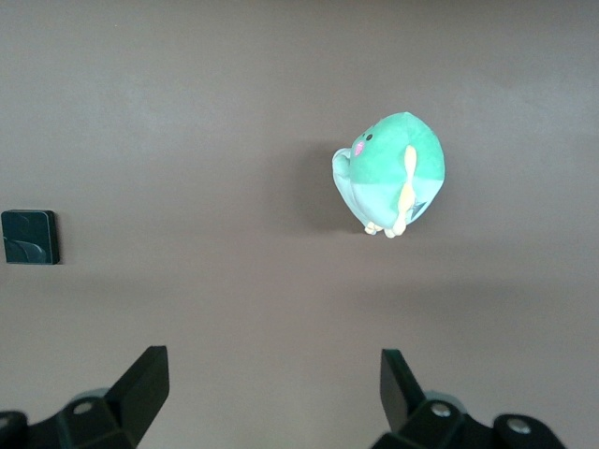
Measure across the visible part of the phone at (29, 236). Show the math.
Real size ≈ 8.3 cm
Edges: (29, 210), (29, 264)
Size in pixels = 264 - 210 = 54 px
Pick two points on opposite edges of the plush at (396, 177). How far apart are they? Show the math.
Real size ≈ 10.9 cm
Edges: (364, 132), (422, 214)
Size in pixels = √((422 - 364)² + (214 - 132)²) = 100 px
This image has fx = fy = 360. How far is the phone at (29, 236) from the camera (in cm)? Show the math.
Depth = focal length × real size / size in pixels = 360 × 8.3 / 54 = 55.3 cm
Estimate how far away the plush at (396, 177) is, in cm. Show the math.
Depth = focal length × real size / size in pixels = 360 × 10.9 / 100 = 39.2 cm
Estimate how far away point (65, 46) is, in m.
0.518
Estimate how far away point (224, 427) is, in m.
0.620
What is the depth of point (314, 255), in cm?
56.9
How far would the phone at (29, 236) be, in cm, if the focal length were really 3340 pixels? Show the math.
Depth = focal length × real size / size in pixels = 3340 × 8.3 / 54 = 513.4 cm
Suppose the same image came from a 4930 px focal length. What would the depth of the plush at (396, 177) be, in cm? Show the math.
Depth = focal length × real size / size in pixels = 4930 × 10.9 / 100 = 537.4 cm
